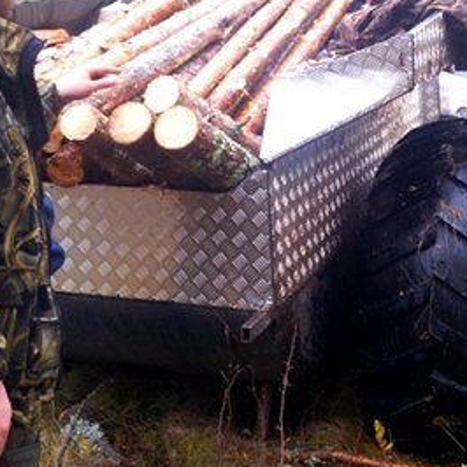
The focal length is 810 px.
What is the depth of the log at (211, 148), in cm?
219.9
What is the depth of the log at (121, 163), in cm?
227.9
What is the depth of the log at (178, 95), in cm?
219.9
